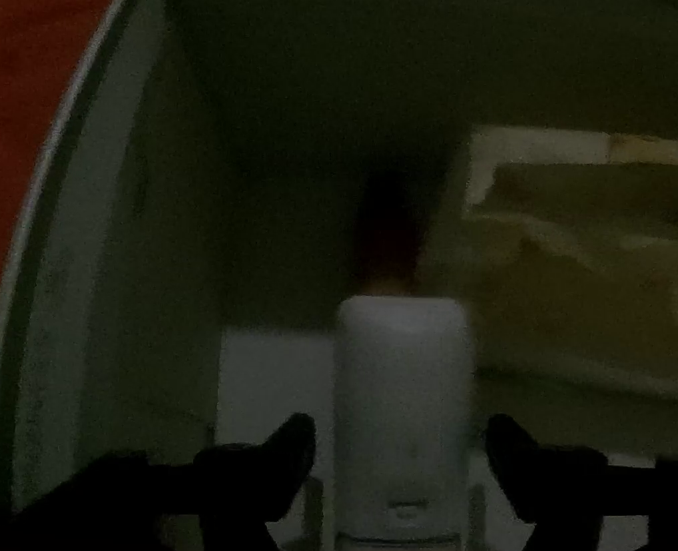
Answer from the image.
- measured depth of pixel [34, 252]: 8.6 centimetres
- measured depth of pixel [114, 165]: 11.4 centimetres
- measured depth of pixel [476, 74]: 15.8 centimetres
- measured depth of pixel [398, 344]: 14.6 centimetres
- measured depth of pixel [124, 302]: 12.4 centimetres
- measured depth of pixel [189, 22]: 14.2 centimetres
